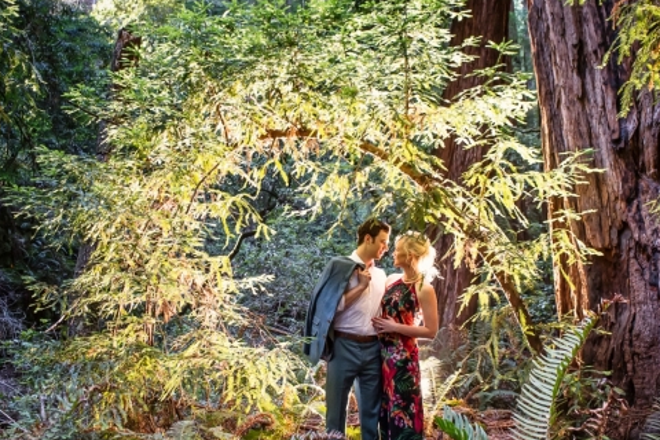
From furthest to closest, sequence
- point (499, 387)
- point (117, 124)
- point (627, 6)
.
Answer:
point (499, 387)
point (117, 124)
point (627, 6)

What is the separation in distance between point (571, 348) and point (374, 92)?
5.63ft

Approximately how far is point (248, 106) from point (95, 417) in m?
2.04

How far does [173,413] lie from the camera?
517cm

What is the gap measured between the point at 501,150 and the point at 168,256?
6.58 feet

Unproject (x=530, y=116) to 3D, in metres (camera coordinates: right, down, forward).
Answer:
(3.98, -2.07, 14.70)

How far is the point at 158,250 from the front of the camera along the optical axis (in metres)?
4.21

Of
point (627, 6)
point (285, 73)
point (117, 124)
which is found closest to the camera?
point (627, 6)

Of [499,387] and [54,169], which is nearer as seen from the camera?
[54,169]

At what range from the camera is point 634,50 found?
4388 mm

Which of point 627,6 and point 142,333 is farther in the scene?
point 142,333

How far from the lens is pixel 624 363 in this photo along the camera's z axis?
14.3 feet

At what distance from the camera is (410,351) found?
15.1 feet

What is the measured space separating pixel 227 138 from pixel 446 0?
1.50 metres

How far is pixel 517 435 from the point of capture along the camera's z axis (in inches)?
113

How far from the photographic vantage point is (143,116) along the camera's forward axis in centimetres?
421

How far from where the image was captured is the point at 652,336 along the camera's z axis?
4.28 metres

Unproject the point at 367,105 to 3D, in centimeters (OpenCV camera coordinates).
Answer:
(21, -63, 403)

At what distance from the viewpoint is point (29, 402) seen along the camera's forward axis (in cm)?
544

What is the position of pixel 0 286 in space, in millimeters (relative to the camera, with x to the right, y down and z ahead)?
(-4174, 843, 9357)

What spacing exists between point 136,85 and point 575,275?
2.92 metres

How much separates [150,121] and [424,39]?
1600mm

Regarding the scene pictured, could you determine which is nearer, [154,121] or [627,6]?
[627,6]
